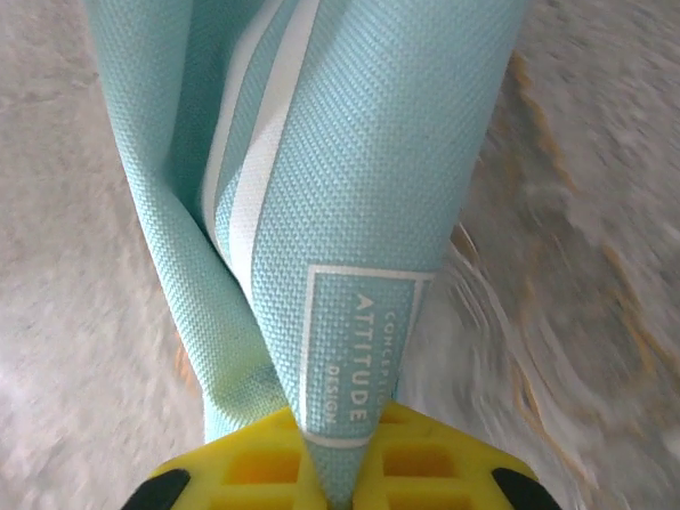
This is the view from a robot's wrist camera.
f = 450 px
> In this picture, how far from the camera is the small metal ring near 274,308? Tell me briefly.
The camera can't see the small metal ring from here.
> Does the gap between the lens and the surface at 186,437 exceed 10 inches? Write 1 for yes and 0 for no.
0
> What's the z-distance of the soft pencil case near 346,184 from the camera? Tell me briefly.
That's 2.5 inches.
